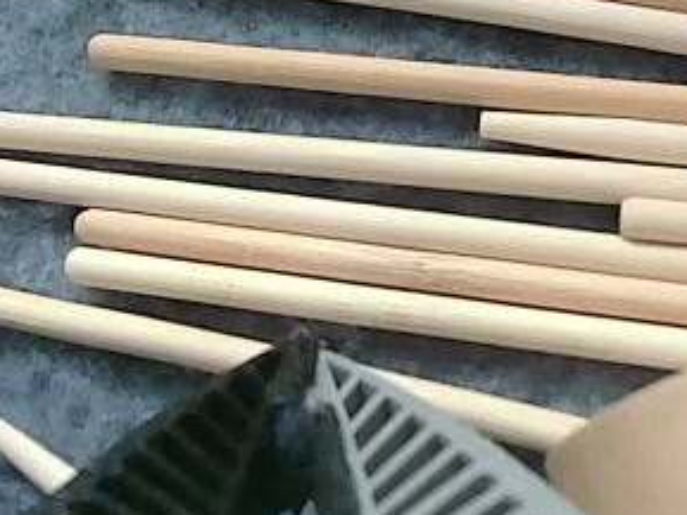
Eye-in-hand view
Need depth of pixel (638, 357) from the camera. A rough figure will do. Don't use digits.
Answer:
Six inches.
What's the z-distance of pixel (336, 319) from the camera? A rough figure will do. Don't use digits.
Answer:
Six inches.
How far away does pixel (86, 53) sit from the point where this was shot? A rough figure will do. Don't use digits.
Answer:
Seven inches.
How far is pixel (607, 3) located from pixel (638, 357)? A rough figure will do. Don't use digits.
Answer:
Two inches.
Looking at this photo, what's the depth of pixel (607, 3)? A rough figure will do. Don't use digits.
Answer:
Six inches.
